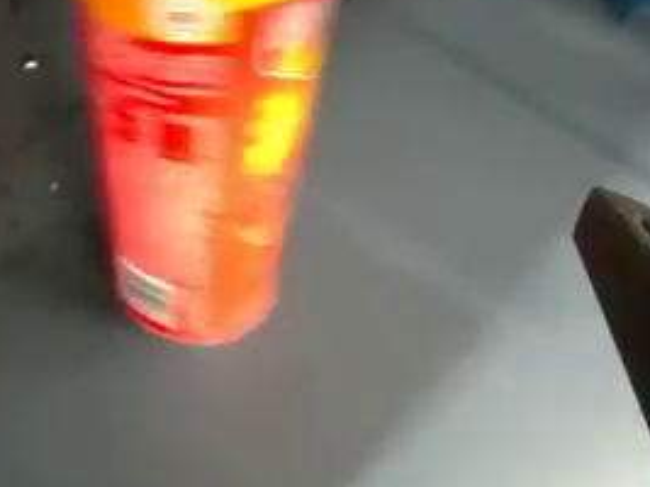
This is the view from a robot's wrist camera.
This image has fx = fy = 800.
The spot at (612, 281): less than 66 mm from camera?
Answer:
no
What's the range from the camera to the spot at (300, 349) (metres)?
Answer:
Estimated at 0.295 m.
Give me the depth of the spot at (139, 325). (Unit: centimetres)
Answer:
Close to 29.3 cm.
